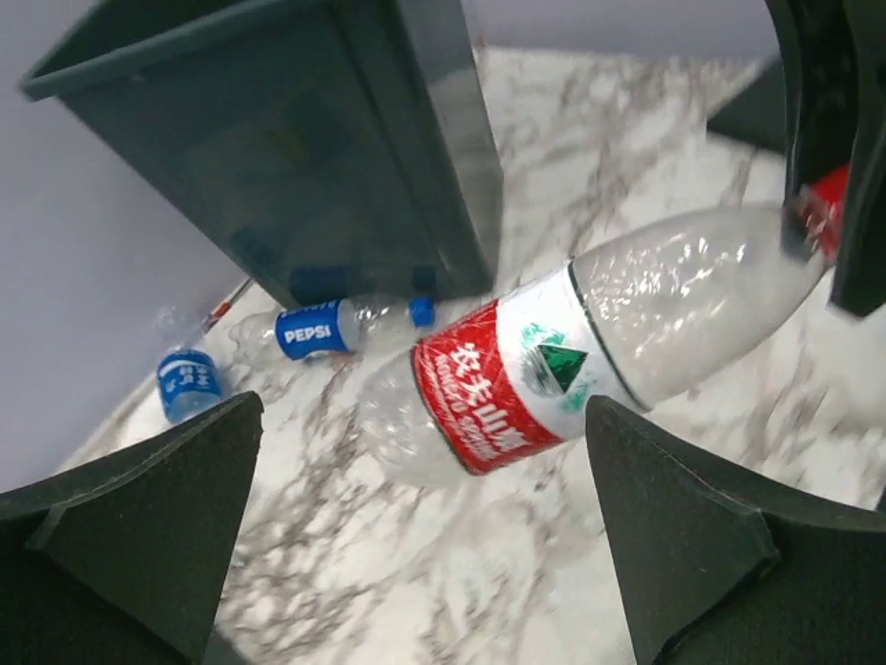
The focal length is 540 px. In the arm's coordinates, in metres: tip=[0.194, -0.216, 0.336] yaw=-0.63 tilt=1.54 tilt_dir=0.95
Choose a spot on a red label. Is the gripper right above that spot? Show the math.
Red label: pixel (472, 401)
Where the gripper would land: (581, 627)
Gap right in the image ≈ -0.004 m
Gap up in the image ≈ 0.040 m
Image right, in the arm's axes = (cos(yaw), sin(yaw)) = (cos(-0.63), sin(-0.63)) = (0.808, -0.589)
Image up, in the arm's axes = (-sin(yaw), cos(yaw)) = (0.589, 0.808)
Move = gap right × image right + gap up × image up = -0.004 × (0.808, -0.589) + 0.040 × (0.589, 0.808) = (0.020, 0.035) m
Goal = tip + move = (0.194, -0.216) + (0.020, 0.035) = (0.214, -0.181) m
Distance to move = √(0.020² + 0.035²) = 0.040 m
Lined up (within 0.02 m)? 0.040 ≥ 0.02, so no
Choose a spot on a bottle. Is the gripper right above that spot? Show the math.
Bottle: pixel (666, 304)
Where the gripper would land: (581, 627)
Gap right in the image ≈ 0.075 m
Gap up in the image ≈ 0.050 m
Image right, in the arm's axes = (cos(yaw), sin(yaw)) = (cos(-0.63), sin(-0.63)) = (0.808, -0.589)
Image up, in the arm's axes = (-sin(yaw), cos(yaw)) = (0.589, 0.808)
Move = gap right × image right + gap up × image up = 0.075 × (0.808, -0.589) + 0.050 × (0.589, 0.808) = (0.090, -0.004) m
Goal = tip + move = (0.194, -0.216) + (0.090, -0.004) = (0.284, -0.220) m
Distance to move = √(0.090² + (-0.004)²) = 0.090 m
Lined up (within 0.02 m)? 0.090 ≥ 0.02, so no
